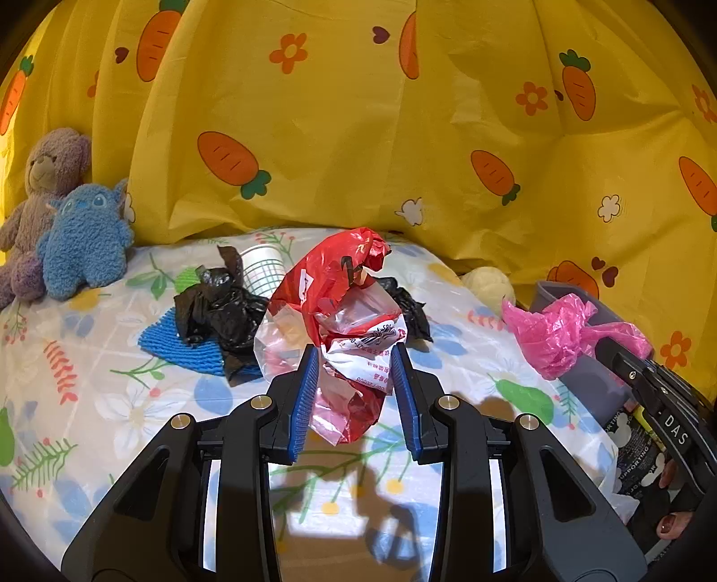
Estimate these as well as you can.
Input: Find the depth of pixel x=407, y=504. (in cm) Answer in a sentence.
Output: The camera is separated from pixel x=407, y=504 by 15 cm.
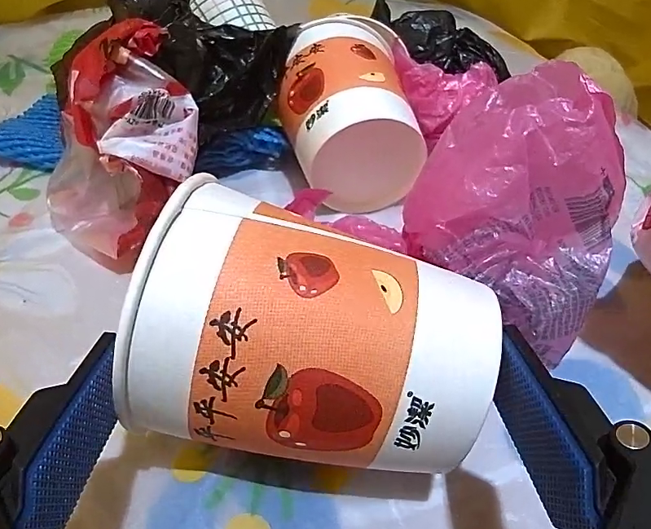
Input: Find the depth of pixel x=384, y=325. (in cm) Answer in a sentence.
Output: The camera is separated from pixel x=384, y=325 by 10 cm.
